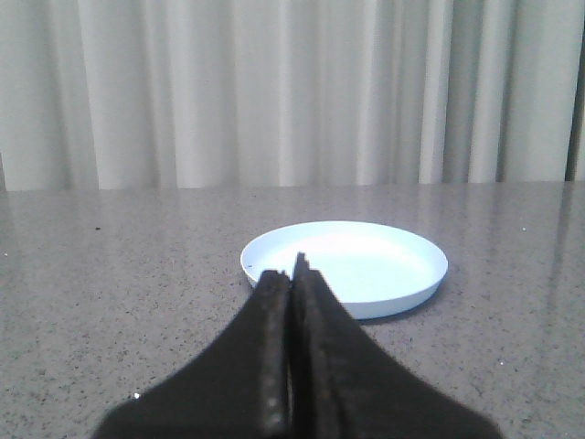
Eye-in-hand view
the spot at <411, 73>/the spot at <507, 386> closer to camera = The spot at <507, 386>.
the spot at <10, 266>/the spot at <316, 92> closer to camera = The spot at <10, 266>.
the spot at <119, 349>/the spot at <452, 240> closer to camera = The spot at <119, 349>.
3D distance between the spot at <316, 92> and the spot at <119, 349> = 53 centimetres.
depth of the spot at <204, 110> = 72 centimetres.
